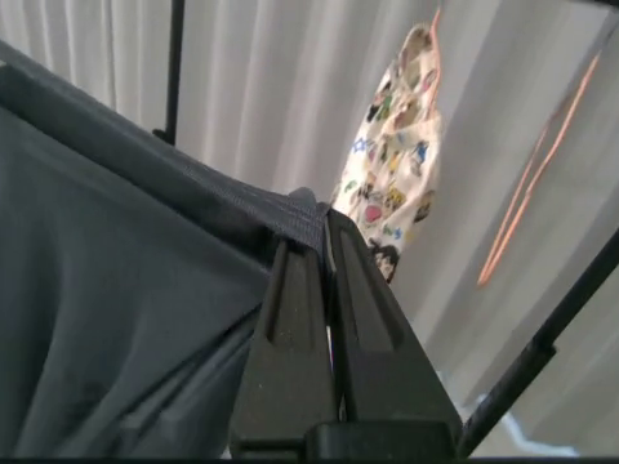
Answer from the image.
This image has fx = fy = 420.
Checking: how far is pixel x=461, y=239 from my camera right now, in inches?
46.3 inches
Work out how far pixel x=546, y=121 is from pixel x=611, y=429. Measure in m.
0.838 metres
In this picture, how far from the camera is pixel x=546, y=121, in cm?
95.8 centimetres
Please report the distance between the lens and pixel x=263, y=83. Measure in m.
1.341 metres
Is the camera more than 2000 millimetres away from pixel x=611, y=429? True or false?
false
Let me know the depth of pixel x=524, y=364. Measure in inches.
21.1 inches
